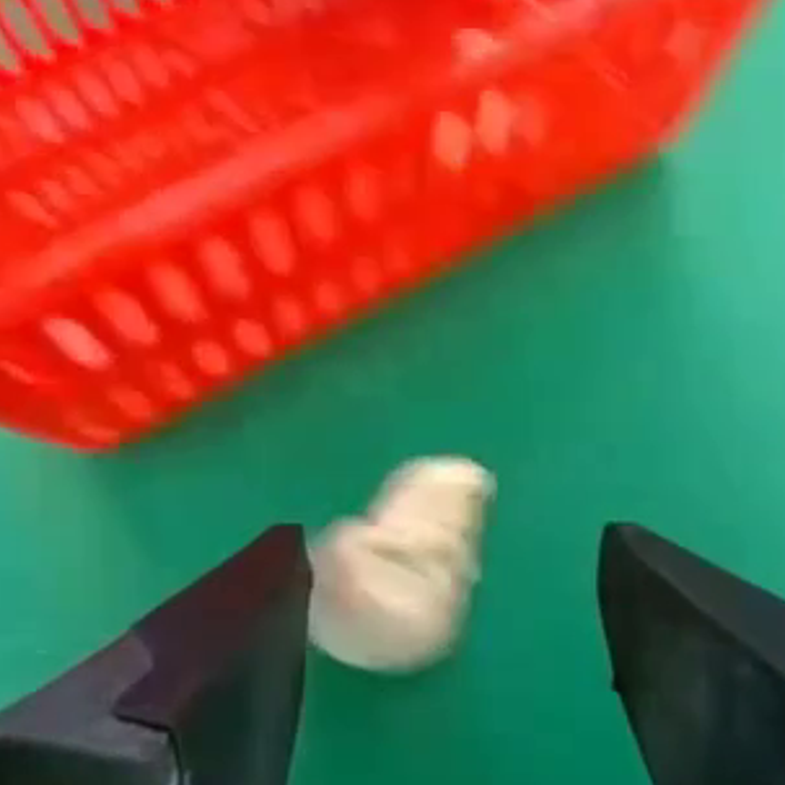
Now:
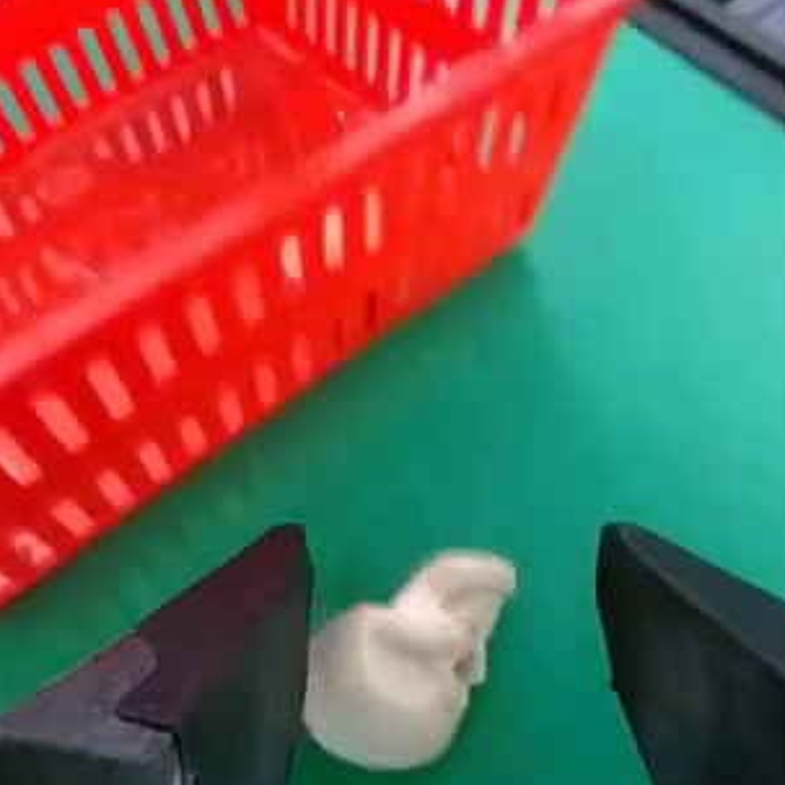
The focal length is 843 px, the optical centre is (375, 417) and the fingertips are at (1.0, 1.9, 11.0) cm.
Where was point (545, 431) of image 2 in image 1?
[654, 355]
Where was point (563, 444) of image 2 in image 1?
[670, 370]
